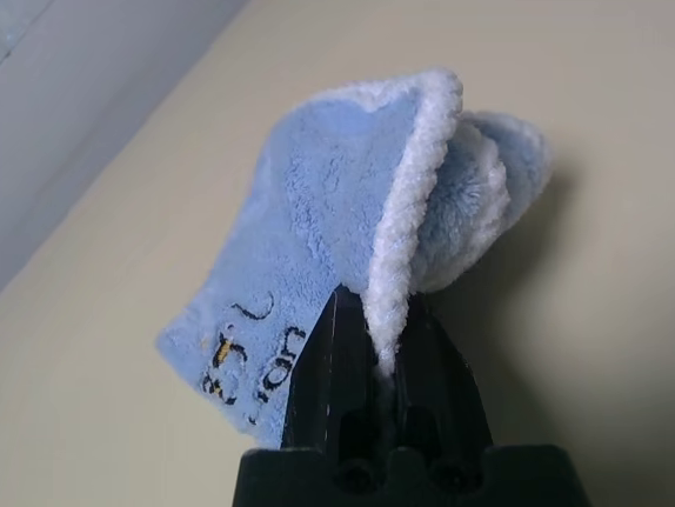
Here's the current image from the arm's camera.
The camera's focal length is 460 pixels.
relative depth the spot at 5,255 wrt the spot at 475,154 (m):
0.643
relative depth the spot at 81,492 wrt the spot at 381,138 (m):
0.131
relative depth the spot at 383,231 wrt the spot at 459,427 (m):
0.029
camera depth of the spot at 612,369 (m):
0.122
the spot at 383,231 / the spot at 5,255 distance (m):
0.873
true distance the spot at 381,138 to the spot at 459,427 (m):
0.079
